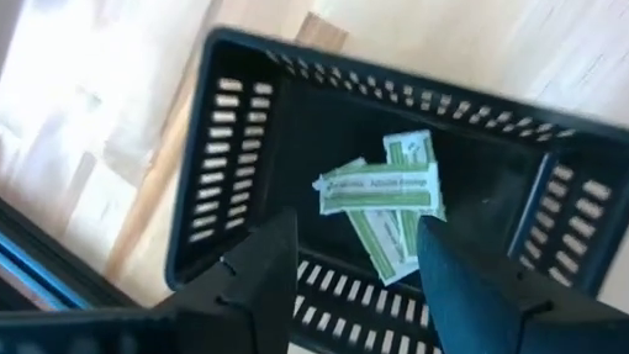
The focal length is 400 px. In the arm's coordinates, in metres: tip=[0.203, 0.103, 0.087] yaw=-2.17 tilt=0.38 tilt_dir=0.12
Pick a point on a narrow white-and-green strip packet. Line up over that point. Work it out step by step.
Narrow white-and-green strip packet: pixel (408, 146)
Spot straight below the gripper: (391, 190)
Error right in the image ≈ 0.008 m
Error up in the image ≈ 0.020 m
Image right, in the arm's axes = (cos(yaw), sin(yaw)) = (cos(-2.17), sin(-2.17)) = (-0.564, -0.826)
Image up, in the arm's axes = (-sin(yaw), cos(yaw)) = (0.826, -0.564)
Move = error right * image right + error up * image up = 0.008 * (-0.564, -0.826) + 0.020 * (0.826, -0.564) = (0.012, -0.018) m
New position = tip + move = (0.203, 0.103) + (0.012, -0.018) = (0.215, 0.085) m
Length of the move = sqrt(0.012^2 + (-0.018)^2) = 0.022 m
Lined up before moving (within 0.02 m)? 0.022 >= 0.02, so no
